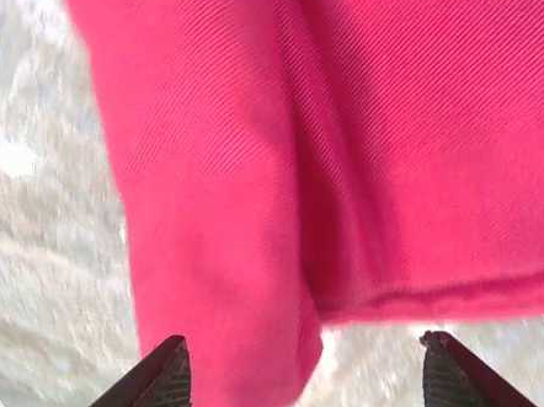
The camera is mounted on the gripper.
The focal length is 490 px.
Does the surface at (x=31, y=294) or the surface at (x=265, y=374) sit farther from the camera? Answer: the surface at (x=31, y=294)
Distance of the pants at (x=453, y=71) from the lens? Roughly is fine. Answer: 0.14 meters
In this picture, how far from the camera is the surface at (x=169, y=155)? Roughly is fine. Answer: 0.15 meters
If I'm looking through this camera, how far away is the surface at (x=216, y=3)? Roughly is fine. Answer: 0.13 meters
